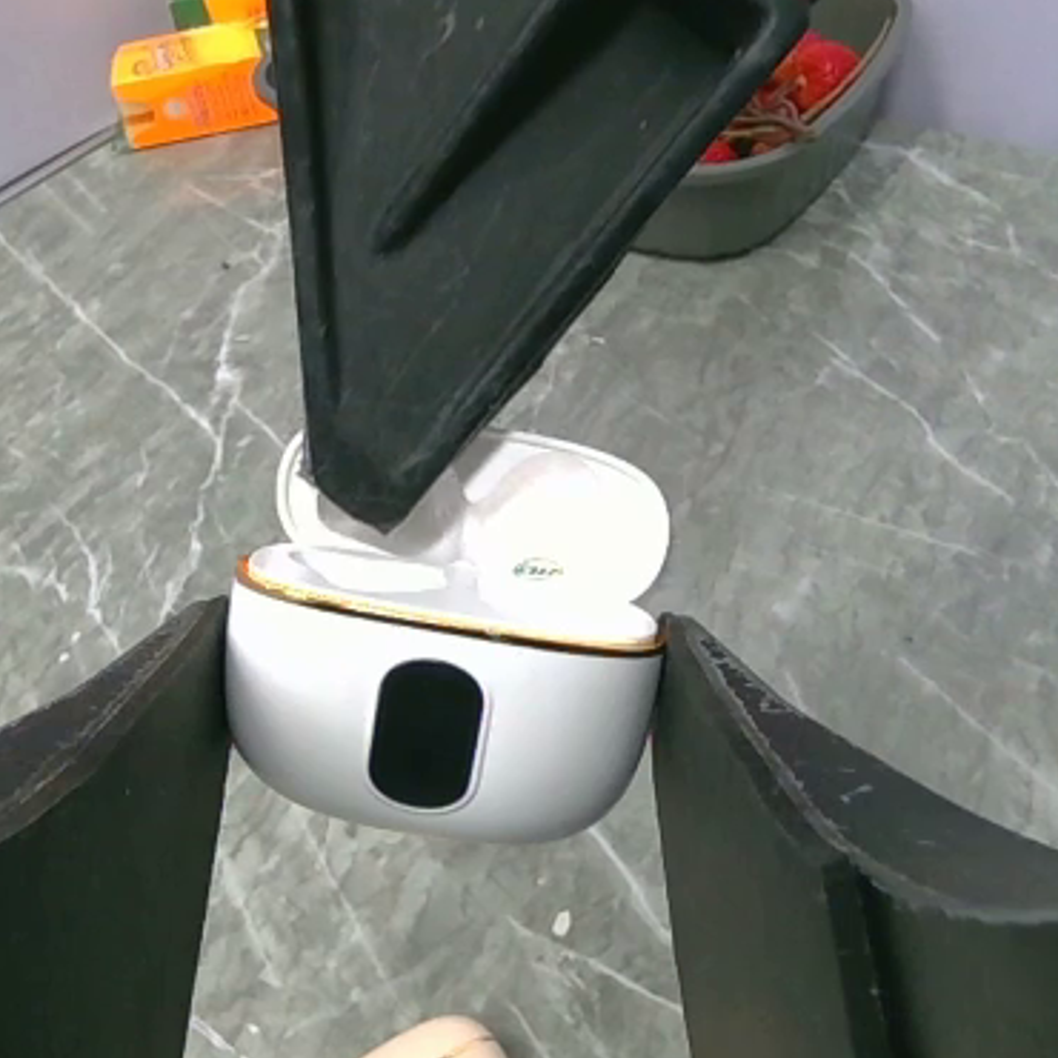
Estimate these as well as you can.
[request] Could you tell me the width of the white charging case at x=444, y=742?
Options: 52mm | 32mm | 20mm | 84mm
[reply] 52mm
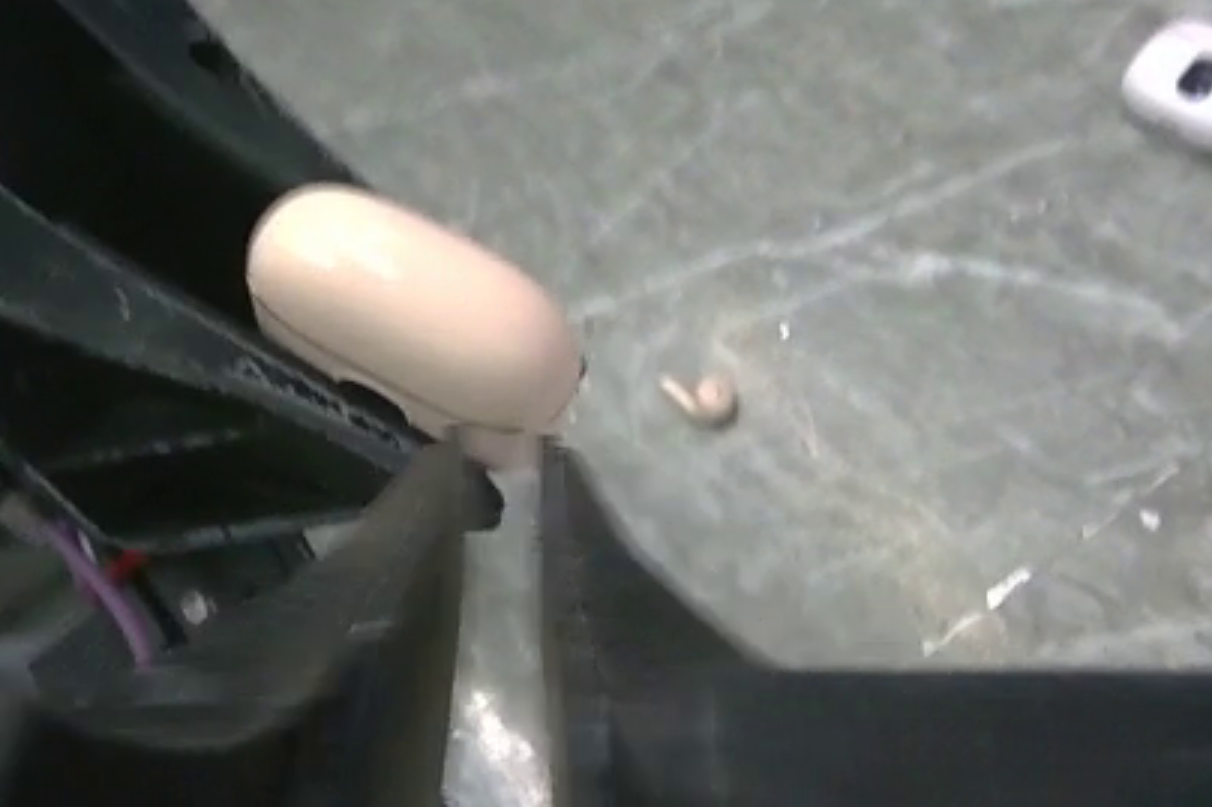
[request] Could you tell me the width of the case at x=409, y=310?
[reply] 27mm.
